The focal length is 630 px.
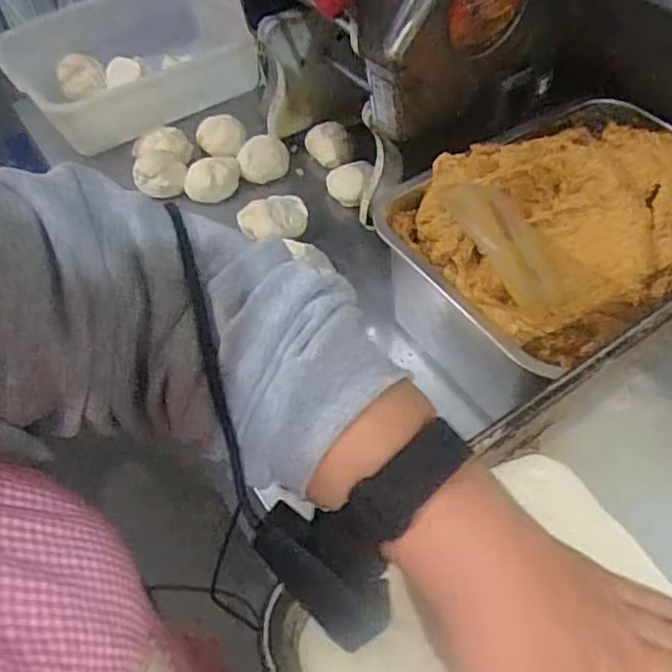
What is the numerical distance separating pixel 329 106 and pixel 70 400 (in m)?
0.69

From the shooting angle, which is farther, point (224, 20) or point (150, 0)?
point (150, 0)

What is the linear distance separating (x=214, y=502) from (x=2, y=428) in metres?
0.36

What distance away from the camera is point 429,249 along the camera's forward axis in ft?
1.88

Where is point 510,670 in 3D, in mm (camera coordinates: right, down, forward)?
(73, 140, 265)

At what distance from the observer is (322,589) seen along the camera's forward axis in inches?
11.24

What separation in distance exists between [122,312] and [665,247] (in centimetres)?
48.4

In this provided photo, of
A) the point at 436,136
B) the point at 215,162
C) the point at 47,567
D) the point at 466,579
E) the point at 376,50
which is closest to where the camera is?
the point at 47,567

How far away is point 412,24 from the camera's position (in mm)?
550

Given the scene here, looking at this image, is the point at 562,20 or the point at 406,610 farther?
the point at 562,20

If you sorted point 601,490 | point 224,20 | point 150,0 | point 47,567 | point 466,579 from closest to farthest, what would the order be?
point 47,567 < point 466,579 < point 601,490 < point 224,20 < point 150,0

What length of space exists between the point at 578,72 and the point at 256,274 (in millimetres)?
685

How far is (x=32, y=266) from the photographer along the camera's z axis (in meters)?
0.24

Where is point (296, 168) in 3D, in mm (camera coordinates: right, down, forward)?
(-55, -230, 862)

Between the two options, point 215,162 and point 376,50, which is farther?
point 215,162

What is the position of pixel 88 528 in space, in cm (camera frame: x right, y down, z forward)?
(-10.1, 7.8, 25.8)

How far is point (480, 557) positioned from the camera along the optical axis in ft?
0.88

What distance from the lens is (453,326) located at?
60.8 cm

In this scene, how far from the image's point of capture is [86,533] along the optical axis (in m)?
0.26

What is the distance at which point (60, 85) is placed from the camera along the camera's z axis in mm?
941

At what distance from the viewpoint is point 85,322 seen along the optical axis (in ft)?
0.82

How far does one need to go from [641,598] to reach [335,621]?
6.28 inches

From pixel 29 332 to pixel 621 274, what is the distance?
0.48 metres
